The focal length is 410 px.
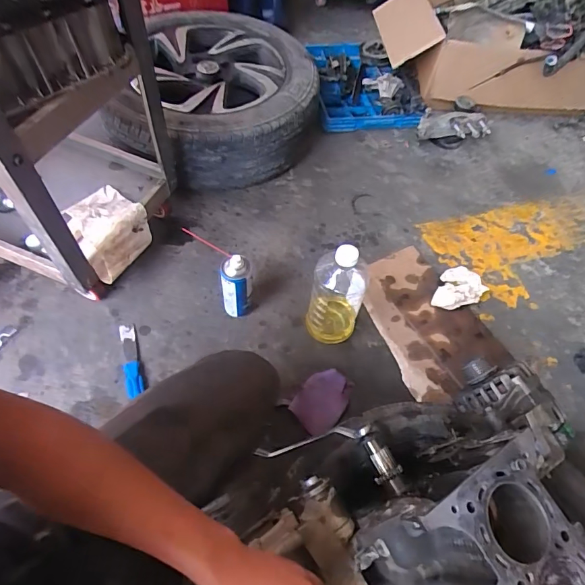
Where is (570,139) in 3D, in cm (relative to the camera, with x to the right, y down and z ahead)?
(96.0, -52.7, 142.6)

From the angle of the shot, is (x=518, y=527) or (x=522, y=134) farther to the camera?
(x=522, y=134)

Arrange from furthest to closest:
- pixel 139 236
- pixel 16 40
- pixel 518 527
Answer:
pixel 139 236 → pixel 16 40 → pixel 518 527

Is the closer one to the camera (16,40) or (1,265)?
(16,40)

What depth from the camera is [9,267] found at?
1.015m

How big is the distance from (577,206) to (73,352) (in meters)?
1.459

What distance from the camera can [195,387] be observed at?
1.930 feet

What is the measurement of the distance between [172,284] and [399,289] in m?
0.570

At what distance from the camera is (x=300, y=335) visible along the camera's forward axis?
3.166ft

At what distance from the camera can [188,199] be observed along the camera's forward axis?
1.166 meters

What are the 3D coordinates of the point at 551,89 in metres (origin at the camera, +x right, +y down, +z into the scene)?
(0.847, -0.662, 1.350)

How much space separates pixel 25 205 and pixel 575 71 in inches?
62.30

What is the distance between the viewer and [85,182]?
3.497 ft

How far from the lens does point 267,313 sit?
984 mm

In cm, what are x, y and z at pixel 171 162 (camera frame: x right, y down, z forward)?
(-30.0, -32.4, 102.5)

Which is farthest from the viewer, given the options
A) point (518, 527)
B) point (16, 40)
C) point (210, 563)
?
point (16, 40)

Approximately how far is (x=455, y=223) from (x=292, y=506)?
928 millimetres

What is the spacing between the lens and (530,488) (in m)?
0.461

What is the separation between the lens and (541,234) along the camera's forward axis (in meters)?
1.187

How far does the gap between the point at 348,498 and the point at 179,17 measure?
1465mm

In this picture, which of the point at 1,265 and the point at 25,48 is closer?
the point at 25,48

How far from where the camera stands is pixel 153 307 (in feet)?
3.226

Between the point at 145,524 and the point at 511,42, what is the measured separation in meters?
1.506
